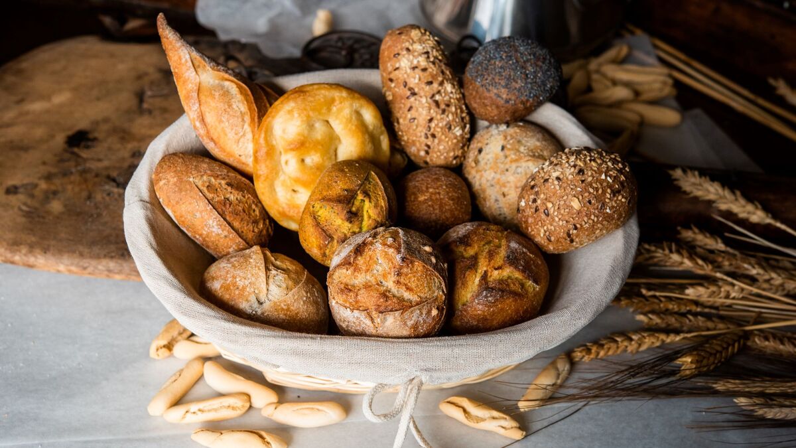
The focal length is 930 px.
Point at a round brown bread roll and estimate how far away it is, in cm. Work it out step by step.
Location: (313, 144)
Opposite edges: (257, 192), (367, 98)
Span in pixels = √((367 - 257)² + (192 - 98)²) = 145 px
Actual span ≈ 11.1 cm
Depth = focal length × actual span / span in pixels = 930 × 11.1 / 145 = 71.2 cm
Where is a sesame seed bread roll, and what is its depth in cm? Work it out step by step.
Location: (423, 96)
Opposite edges: (399, 28), (446, 165)
Span in pixels = √((446 - 399)² + (165 - 28)²) = 145 px
Actual span ≈ 11.9 cm
Depth = focal length × actual span / span in pixels = 930 × 11.9 / 145 = 76.3 cm
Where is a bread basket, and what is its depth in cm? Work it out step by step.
Location: (347, 352)
Opposite edges: (136, 265), (597, 312)
Span in pixels = √((597 - 136)² + (312 - 265)²) = 463 px
Actual span ≈ 32.0 cm
Depth = focal length × actual span / span in pixels = 930 × 32.0 / 463 = 64.3 cm
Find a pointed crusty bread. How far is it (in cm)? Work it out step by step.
Location: (216, 100)
Opposite edges: (158, 16), (251, 172)
Span in pixels = √((251 - 158)² + (172 - 16)²) = 182 px
Actual span ≈ 14.5 cm
Depth = focal length × actual span / span in pixels = 930 × 14.5 / 182 = 74.1 cm
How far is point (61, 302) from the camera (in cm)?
81.9
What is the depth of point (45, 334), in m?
0.79
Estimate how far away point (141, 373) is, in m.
0.76
